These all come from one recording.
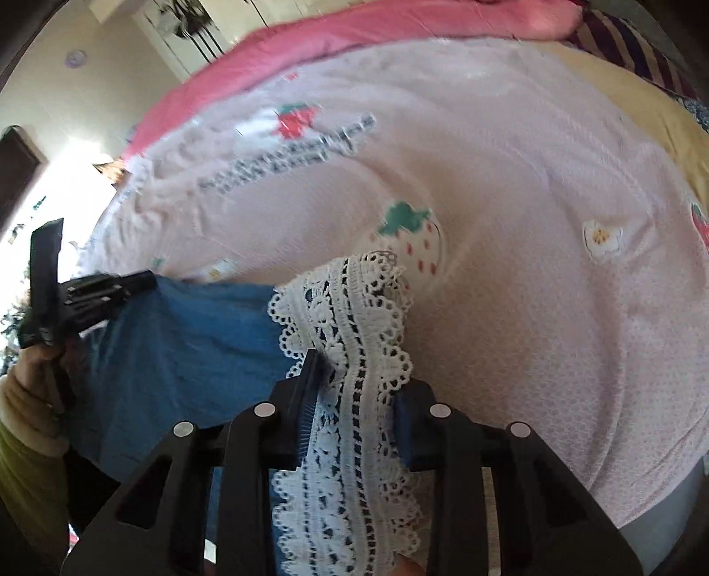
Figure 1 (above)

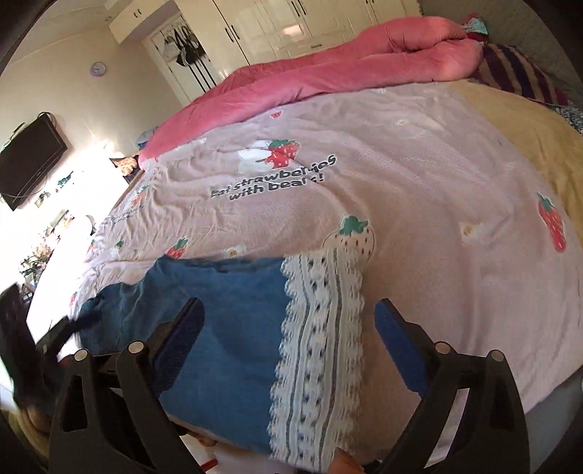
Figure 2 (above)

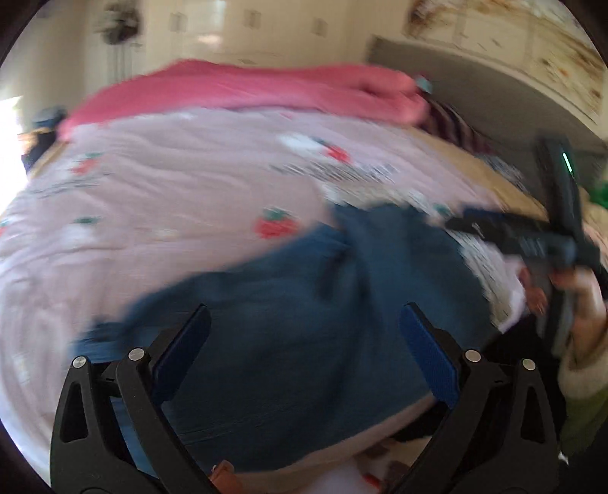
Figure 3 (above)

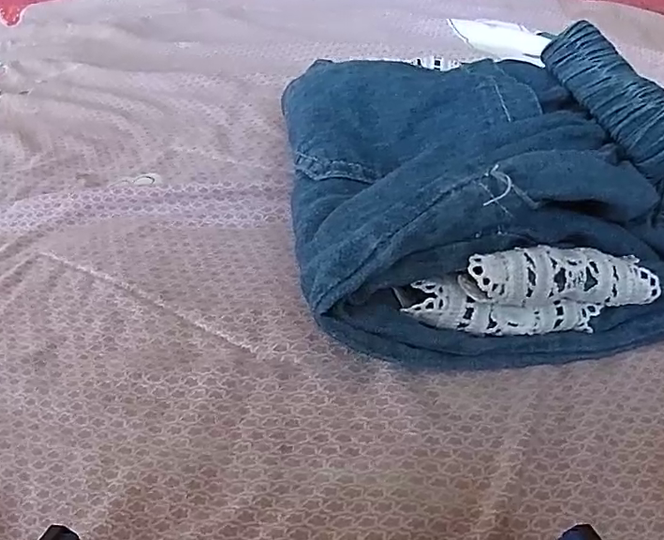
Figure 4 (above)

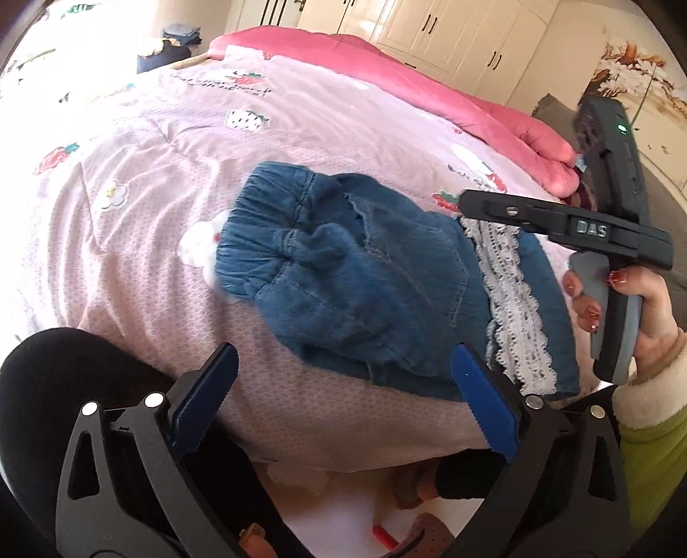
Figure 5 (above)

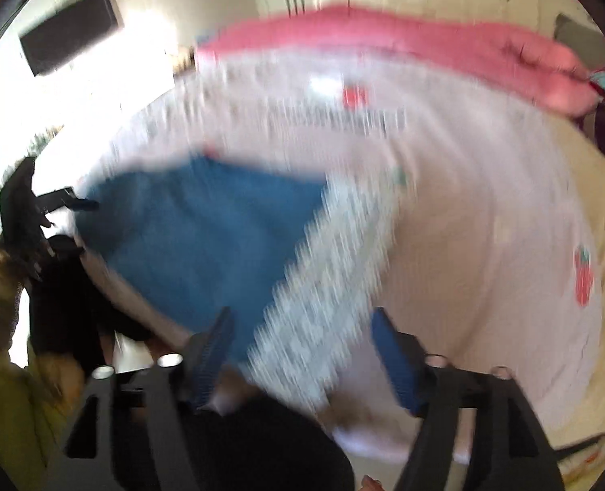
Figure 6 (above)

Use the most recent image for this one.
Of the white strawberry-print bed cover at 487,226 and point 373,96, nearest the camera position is the white strawberry-print bed cover at 487,226.
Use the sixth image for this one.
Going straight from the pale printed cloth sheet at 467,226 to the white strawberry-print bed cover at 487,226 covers 2.7cm.
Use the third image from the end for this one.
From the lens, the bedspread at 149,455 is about 15.0cm away.
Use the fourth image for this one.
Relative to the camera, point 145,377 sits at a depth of 17.4cm.
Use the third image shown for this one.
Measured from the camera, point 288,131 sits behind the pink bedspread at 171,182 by 20.3cm.
